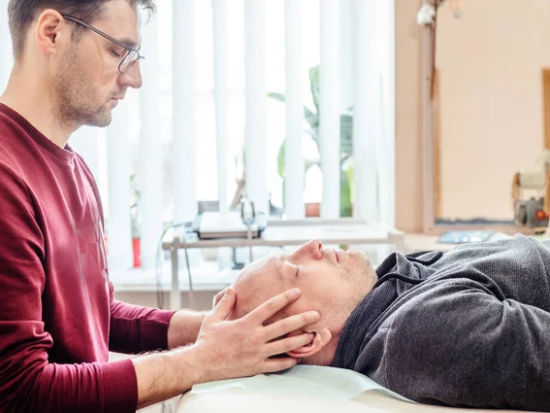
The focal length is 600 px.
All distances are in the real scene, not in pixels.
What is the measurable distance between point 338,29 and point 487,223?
39.6 inches

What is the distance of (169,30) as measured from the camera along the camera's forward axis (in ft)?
8.26

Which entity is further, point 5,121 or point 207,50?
point 207,50

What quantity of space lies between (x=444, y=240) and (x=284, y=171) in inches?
27.9

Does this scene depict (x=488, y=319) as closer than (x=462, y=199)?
Yes

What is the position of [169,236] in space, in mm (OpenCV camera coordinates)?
(-359, 102, 2053)

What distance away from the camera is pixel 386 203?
2558 millimetres

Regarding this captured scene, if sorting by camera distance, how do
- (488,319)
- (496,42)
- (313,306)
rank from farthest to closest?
(496,42)
(313,306)
(488,319)

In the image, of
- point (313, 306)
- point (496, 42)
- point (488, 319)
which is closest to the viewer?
point (488, 319)

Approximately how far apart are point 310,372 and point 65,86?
735 mm

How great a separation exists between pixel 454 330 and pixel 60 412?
62cm

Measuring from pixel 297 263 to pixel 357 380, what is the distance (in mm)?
286

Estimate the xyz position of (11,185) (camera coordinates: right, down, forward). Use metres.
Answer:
(-0.44, -0.04, 1.01)

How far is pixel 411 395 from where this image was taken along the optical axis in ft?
3.00

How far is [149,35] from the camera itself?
2.47m

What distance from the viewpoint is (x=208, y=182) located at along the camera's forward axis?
2567 millimetres

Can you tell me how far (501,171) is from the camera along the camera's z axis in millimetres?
2445

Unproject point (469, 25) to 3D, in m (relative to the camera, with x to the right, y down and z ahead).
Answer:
(0.79, -0.73, 2.46)

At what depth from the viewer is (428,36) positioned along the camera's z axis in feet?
8.19

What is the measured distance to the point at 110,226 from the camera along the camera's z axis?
2.54m

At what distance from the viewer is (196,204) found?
253cm

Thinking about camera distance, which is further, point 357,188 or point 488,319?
point 357,188

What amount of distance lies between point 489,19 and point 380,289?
5.63ft
